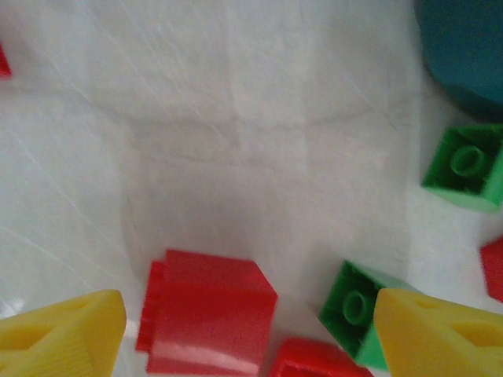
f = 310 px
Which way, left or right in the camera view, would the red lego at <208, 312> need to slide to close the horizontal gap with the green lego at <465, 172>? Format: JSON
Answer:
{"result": "right"}
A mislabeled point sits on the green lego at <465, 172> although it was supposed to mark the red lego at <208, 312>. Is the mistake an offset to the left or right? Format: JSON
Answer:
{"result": "right"}
